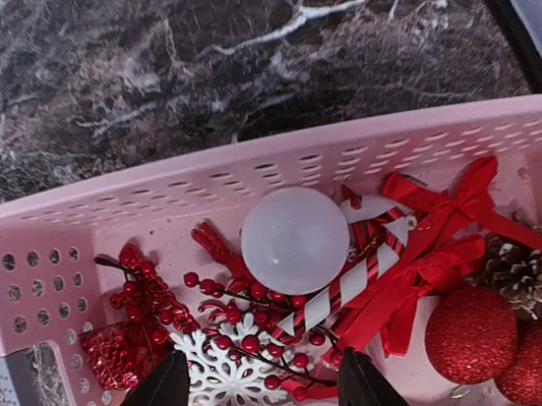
From where the picture was taken, point (x=378, y=310) is about 15 cm away.
The z-distance from the camera to the white ball at (x=293, y=240) is 13 cm.
The striped candy cane at (x=350, y=280) and point (x=230, y=88) differ in depth, and the closer of them is the striped candy cane at (x=350, y=280).
Of the white snowflake at (x=227, y=376) and the pinecone at (x=517, y=271), the more remote from the camera is the white snowflake.
Point (x=323, y=13) appears at a camera distance of 18 cm.
As the crow flies, the striped candy cane at (x=350, y=280) to the pinecone at (x=517, y=271) is 9 cm.
The camera sees point (x=298, y=290) at a depth of 14 cm.
Between the white ball at (x=293, y=240) and the white snowflake at (x=227, y=376), the distance is 9 cm.
